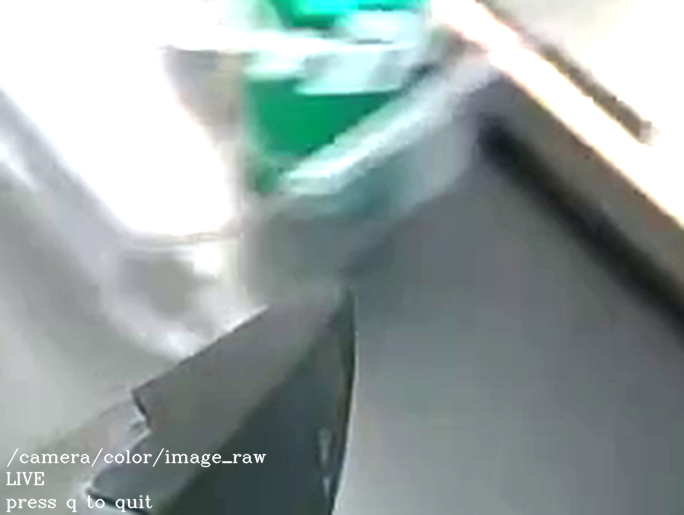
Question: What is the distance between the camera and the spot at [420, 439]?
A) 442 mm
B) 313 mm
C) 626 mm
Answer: B

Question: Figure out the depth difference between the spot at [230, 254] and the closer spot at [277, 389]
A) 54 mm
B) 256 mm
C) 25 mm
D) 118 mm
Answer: B

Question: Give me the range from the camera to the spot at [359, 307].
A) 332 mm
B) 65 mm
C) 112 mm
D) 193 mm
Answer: A

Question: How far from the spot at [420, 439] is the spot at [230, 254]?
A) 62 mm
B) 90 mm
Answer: B

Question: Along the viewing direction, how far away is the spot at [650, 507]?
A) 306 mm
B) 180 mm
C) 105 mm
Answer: A

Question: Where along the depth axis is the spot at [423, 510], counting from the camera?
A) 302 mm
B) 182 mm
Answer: A

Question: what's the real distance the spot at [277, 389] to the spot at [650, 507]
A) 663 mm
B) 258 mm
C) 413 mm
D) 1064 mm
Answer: B

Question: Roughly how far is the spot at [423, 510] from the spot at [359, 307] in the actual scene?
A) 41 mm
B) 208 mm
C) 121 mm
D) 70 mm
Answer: D

